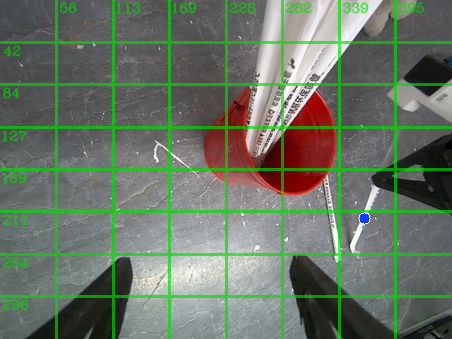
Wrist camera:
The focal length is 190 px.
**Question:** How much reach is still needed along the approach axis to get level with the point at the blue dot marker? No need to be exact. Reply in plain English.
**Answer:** 20 centimeters more.

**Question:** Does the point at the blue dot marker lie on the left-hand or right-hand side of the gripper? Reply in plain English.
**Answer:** right

